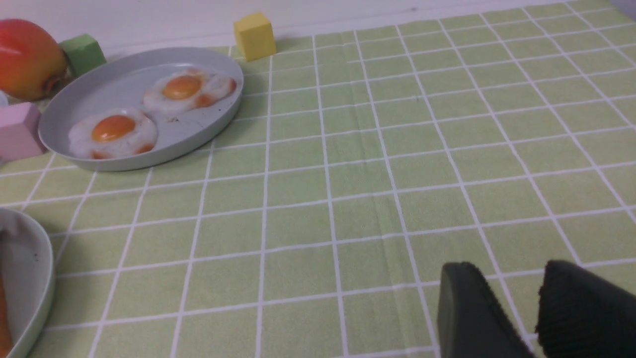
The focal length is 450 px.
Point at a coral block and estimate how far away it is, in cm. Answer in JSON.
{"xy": [21, 144], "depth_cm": 39.3}
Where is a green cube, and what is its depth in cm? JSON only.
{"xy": [80, 47], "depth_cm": 47.9}
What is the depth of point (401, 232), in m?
0.296
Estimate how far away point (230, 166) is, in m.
0.364
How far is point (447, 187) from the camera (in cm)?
32.2
